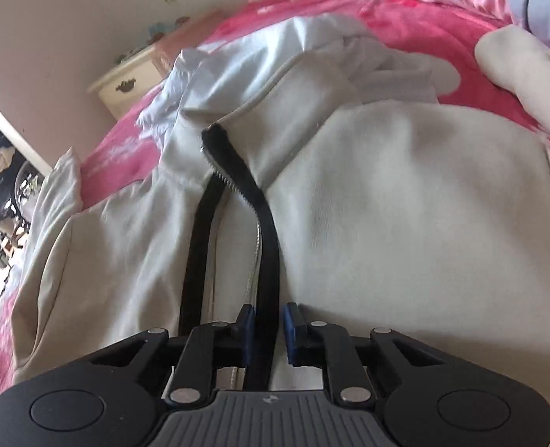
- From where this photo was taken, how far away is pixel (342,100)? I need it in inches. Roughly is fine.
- Depth: 7 in.
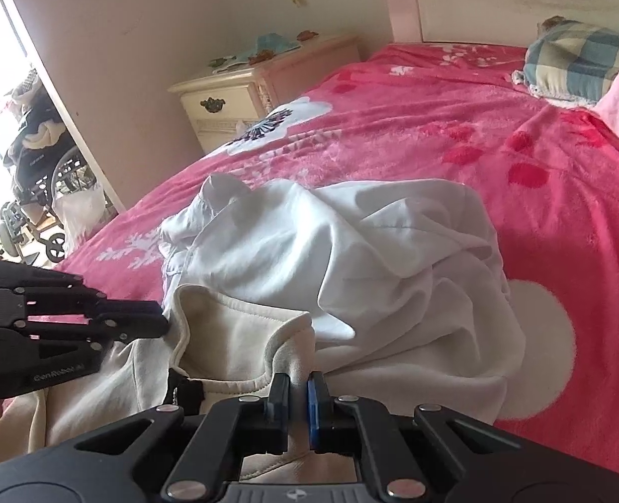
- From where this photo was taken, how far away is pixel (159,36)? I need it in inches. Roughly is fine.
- Depth: 47 in.
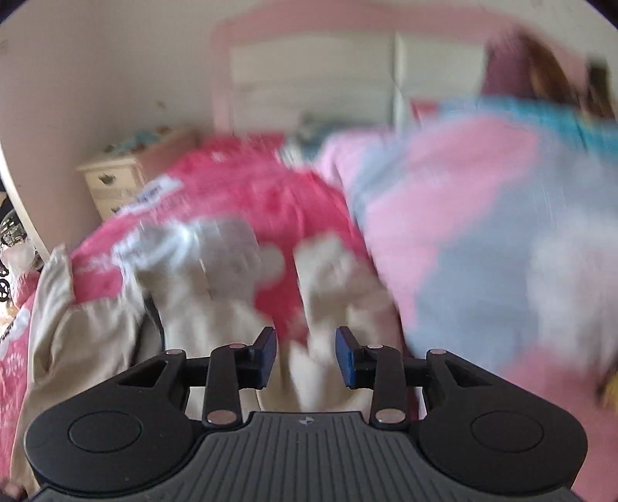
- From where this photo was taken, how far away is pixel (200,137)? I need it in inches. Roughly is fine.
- Depth: 48 in.
